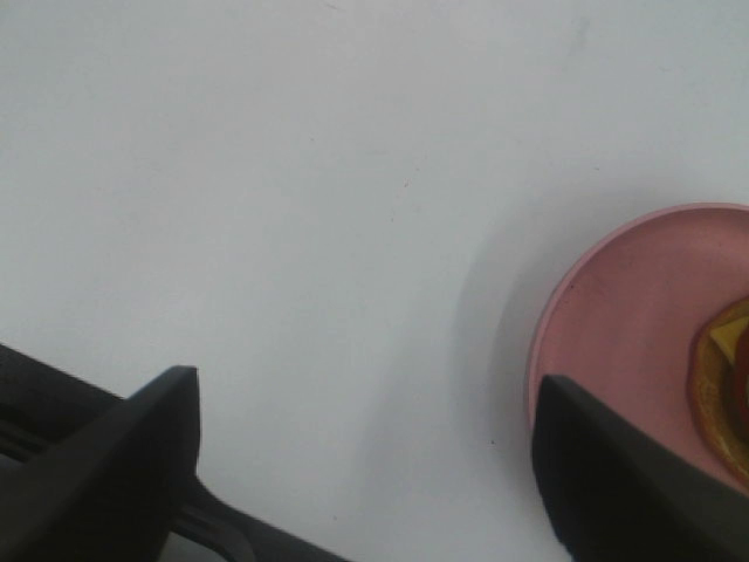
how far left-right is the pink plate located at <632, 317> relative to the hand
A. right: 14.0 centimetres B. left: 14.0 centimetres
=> A
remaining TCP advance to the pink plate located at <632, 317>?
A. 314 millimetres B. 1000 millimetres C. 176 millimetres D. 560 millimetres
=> C
